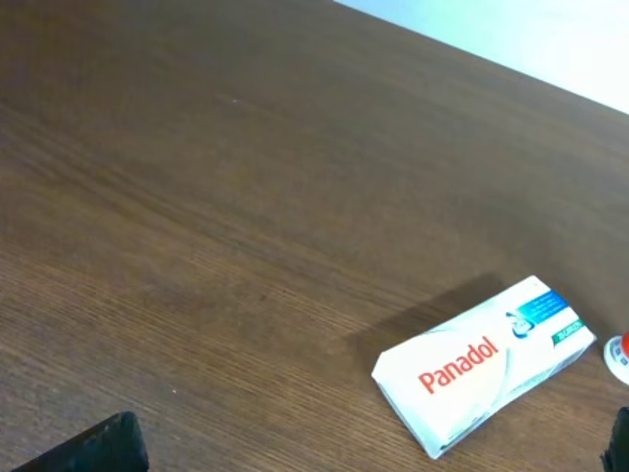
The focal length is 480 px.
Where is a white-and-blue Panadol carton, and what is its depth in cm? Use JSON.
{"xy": [450, 376], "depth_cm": 23.0}
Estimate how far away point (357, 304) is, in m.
0.282
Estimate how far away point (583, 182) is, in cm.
43.3
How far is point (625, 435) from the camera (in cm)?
9.0
